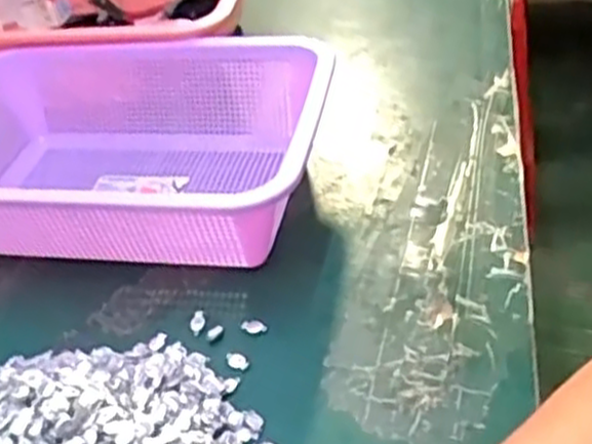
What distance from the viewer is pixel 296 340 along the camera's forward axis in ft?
1.439

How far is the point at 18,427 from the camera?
36.3 cm

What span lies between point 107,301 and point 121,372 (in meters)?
0.079

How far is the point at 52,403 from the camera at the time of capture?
0.369 metres

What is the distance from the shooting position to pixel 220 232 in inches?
17.53

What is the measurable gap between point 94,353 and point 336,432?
13.6 centimetres

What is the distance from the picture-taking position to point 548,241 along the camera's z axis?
1627 mm

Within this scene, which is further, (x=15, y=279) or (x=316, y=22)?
(x=316, y=22)

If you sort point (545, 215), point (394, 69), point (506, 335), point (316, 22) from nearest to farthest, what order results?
point (506, 335)
point (394, 69)
point (316, 22)
point (545, 215)

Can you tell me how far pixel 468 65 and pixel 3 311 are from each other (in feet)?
1.264

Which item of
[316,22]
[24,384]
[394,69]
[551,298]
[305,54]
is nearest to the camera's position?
[24,384]

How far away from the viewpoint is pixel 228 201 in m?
0.426

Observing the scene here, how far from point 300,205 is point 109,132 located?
16.7cm

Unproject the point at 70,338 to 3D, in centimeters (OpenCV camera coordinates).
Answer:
(-12.6, 6.5, 45.1)

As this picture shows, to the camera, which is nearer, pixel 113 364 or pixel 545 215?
pixel 113 364

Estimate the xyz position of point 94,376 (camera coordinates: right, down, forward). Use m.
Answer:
(-0.097, 0.075, 0.390)

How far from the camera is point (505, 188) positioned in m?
0.523

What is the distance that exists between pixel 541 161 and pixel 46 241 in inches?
54.75

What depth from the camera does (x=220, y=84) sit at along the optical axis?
566 millimetres

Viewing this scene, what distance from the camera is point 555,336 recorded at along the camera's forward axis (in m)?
1.360

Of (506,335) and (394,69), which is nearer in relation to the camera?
(506,335)

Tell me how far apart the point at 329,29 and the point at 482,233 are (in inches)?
12.55

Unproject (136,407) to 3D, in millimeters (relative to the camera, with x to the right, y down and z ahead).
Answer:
(-74, 87, 378)
